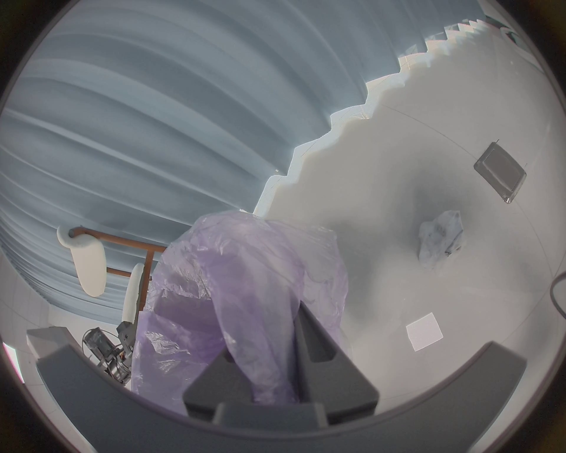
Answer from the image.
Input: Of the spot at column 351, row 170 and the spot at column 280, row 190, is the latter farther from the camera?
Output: yes
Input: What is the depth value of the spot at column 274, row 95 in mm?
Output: The spot at column 274, row 95 has a depth from the camera of 374 millimetres.
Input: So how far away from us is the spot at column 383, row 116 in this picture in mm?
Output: The spot at column 383, row 116 appears at a camera distance of 371 millimetres.
